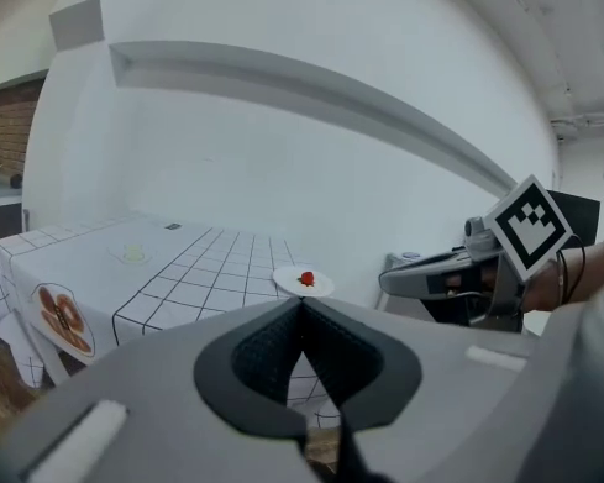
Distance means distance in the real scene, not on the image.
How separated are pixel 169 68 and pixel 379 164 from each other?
1.130m

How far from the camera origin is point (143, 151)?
0.619 meters

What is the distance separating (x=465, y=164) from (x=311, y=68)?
3.899ft

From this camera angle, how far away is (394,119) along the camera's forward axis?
77.7 centimetres

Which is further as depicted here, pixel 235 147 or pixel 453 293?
pixel 235 147

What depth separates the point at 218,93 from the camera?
0.606 meters

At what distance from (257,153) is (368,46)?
69.7cm

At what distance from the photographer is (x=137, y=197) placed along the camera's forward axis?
673 mm

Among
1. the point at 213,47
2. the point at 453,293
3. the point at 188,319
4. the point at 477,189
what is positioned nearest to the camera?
the point at 453,293

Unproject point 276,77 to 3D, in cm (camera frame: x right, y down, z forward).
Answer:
(-12.0, -71.6, 62.3)

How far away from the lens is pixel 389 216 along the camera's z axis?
945 mm

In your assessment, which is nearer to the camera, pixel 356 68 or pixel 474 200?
pixel 356 68

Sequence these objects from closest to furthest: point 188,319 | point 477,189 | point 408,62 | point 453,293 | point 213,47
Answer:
1. point 453,293
2. point 188,319
3. point 213,47
4. point 408,62
5. point 477,189

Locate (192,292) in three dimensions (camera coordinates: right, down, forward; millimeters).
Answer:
(-208, 102, 330)

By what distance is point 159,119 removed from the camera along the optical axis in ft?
1.935

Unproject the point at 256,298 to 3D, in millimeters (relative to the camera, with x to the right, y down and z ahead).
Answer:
(-91, 116, 370)

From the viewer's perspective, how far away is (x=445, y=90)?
62.3 centimetres

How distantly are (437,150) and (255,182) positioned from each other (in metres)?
1.076

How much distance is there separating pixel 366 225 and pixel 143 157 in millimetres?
1118

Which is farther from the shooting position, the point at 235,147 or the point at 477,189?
the point at 477,189

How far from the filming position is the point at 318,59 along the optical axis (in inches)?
19.81

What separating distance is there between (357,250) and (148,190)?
1.052 meters

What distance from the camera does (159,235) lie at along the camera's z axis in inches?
21.05
